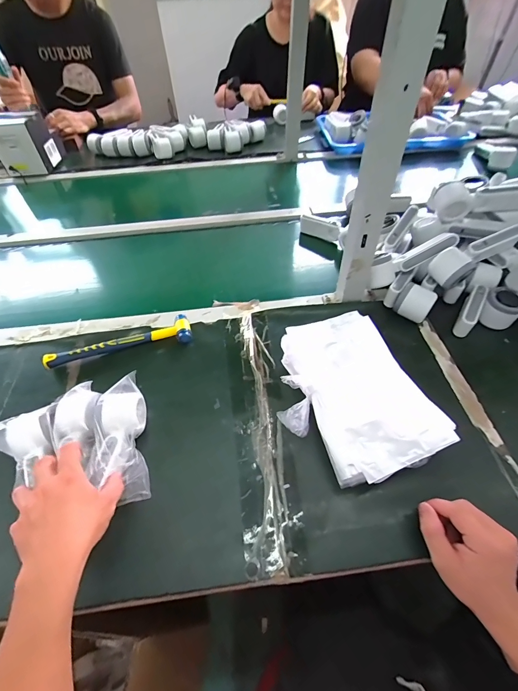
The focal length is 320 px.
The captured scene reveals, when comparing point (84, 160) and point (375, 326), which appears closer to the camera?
point (375, 326)

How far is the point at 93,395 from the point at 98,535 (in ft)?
0.614

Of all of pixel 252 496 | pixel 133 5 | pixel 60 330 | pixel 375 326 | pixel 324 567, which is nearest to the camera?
pixel 324 567

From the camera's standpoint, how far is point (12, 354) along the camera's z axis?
0.575m

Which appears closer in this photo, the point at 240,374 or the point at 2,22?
the point at 240,374

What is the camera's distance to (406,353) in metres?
0.560

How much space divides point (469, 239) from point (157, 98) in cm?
241.0

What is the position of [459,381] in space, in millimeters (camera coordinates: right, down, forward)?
(321, 57, 515)

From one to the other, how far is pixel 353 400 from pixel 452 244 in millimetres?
348

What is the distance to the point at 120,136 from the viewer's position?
1.070m

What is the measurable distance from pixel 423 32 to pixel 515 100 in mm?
1196

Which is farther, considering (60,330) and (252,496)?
(60,330)

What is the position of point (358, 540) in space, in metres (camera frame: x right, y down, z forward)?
(0.117, 0.229, 0.379)

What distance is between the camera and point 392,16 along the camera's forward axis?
332mm

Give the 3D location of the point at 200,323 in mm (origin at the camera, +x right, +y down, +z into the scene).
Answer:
(-108, -42, 600)

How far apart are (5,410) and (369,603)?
2.185 feet

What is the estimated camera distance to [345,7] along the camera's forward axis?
6.540ft

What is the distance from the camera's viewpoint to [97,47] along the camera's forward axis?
1.197 m

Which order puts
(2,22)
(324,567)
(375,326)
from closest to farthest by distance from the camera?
(324,567) → (375,326) → (2,22)

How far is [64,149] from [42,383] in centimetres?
99.0

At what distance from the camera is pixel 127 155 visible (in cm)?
109.9

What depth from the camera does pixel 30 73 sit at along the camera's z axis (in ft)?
3.930

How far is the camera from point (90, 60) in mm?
1218
